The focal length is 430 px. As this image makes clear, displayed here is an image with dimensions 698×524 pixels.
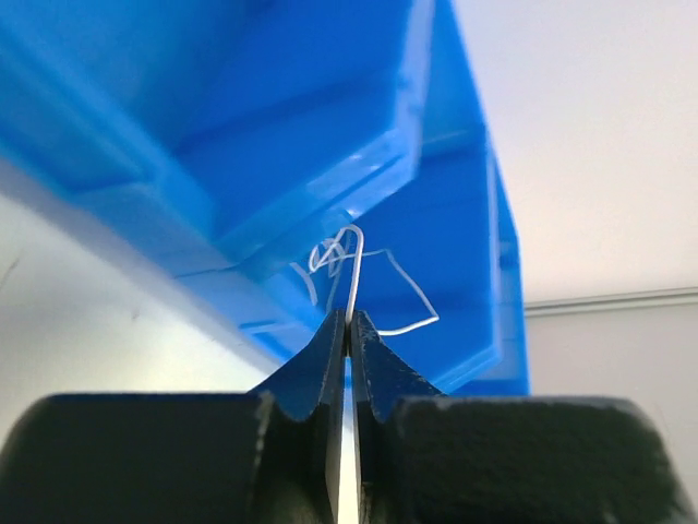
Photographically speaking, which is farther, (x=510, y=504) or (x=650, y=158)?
(x=650, y=158)

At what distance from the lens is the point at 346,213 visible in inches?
5.66

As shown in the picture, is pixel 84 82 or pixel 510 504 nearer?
pixel 510 504

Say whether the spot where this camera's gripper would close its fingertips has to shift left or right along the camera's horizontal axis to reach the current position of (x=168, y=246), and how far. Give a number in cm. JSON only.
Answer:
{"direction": "left", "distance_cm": 6.0}

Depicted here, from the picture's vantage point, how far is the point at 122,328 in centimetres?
16.1

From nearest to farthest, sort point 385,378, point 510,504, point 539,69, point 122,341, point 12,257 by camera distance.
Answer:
point 510,504 < point 385,378 < point 12,257 < point 122,341 < point 539,69

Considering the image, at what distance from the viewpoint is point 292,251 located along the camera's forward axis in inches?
5.81

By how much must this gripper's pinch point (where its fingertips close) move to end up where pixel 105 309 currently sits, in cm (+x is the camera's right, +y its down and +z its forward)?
(-8.8, -0.2, 0.6)

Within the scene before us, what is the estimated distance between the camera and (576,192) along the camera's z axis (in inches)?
22.57

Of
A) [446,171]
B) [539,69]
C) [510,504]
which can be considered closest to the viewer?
[510,504]

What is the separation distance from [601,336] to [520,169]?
1.941ft

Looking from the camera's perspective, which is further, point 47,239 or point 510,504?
point 47,239

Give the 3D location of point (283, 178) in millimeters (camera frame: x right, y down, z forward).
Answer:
(-22, -29, 139)

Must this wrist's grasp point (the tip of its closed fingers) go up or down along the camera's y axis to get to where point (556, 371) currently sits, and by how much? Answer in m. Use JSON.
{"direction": "down", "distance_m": 0.212}

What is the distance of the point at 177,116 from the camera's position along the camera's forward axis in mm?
196

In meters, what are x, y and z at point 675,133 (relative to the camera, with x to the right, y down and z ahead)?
(0.352, -0.146, 0.459)

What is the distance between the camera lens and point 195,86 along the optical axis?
20.8cm

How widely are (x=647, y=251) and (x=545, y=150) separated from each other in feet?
1.265

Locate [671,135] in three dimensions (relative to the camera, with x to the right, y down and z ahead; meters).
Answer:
(0.350, -0.145, 0.463)

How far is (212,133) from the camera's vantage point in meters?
0.183

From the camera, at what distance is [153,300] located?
0.570ft

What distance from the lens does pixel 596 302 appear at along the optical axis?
0.946 meters

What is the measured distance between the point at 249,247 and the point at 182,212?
0.95 inches

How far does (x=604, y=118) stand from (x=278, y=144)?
0.426 m

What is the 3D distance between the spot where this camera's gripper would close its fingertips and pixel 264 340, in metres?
0.062

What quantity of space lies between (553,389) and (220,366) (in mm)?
921

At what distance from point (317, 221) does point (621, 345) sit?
38.79 inches
